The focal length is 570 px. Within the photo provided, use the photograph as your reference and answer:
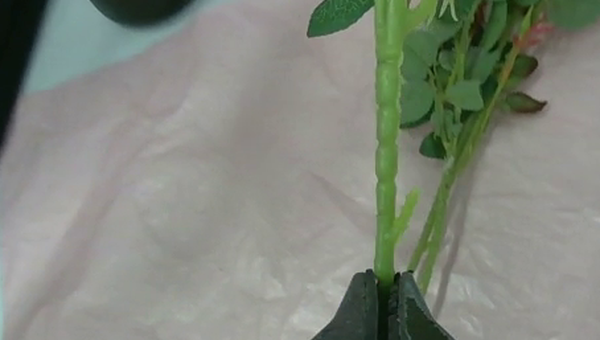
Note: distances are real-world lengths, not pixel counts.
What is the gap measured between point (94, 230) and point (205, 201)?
0.083 metres

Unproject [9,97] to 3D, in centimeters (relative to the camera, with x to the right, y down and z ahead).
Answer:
(-22.4, -5.5, 49.6)

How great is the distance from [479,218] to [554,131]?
0.245ft

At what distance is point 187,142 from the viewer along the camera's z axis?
42.1 centimetres

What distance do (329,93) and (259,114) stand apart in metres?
0.051

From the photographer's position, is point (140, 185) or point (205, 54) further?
point (205, 54)

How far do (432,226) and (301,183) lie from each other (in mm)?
92

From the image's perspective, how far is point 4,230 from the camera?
0.444 metres

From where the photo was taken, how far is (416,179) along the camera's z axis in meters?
0.357

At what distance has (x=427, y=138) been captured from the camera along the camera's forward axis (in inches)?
13.57

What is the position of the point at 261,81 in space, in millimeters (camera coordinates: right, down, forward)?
(-26, -63, 426)

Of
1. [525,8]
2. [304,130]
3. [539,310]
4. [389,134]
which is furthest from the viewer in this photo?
[304,130]

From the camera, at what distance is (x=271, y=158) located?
394 millimetres

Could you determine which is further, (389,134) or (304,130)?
(304,130)

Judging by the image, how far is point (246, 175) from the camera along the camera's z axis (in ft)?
1.292

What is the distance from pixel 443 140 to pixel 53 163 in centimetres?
29.0

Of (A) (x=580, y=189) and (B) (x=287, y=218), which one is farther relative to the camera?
(B) (x=287, y=218)

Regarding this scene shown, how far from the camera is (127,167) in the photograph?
429 mm

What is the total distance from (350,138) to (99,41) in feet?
0.778

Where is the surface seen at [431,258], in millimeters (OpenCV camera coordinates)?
(79, 53, 331)

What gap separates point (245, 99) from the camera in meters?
0.422

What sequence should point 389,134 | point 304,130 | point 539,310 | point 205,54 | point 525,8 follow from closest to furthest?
point 389,134 → point 539,310 → point 525,8 → point 304,130 → point 205,54

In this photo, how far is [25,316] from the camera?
1.326 ft
